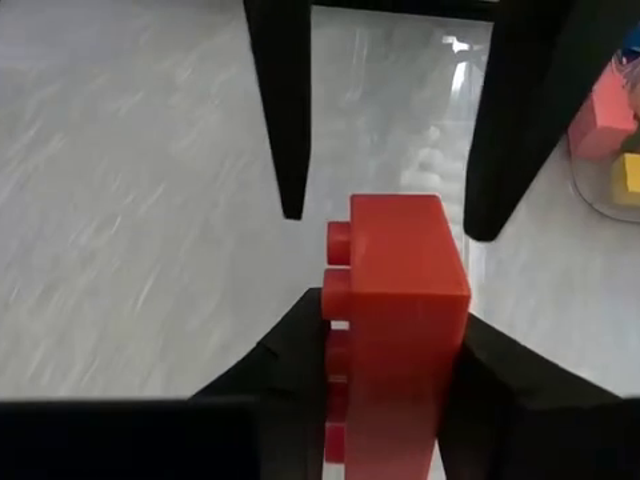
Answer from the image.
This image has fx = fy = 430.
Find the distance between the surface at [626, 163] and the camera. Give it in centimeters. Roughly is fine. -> Approximately 24 cm
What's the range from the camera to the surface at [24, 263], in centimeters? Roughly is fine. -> Approximately 27 cm
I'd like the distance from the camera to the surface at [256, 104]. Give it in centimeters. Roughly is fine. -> Approximately 32 cm
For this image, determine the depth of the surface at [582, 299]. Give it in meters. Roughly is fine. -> Approximately 0.25 m
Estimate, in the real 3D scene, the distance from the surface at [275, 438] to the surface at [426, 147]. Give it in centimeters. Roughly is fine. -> Approximately 27 cm
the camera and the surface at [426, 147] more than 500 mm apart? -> No
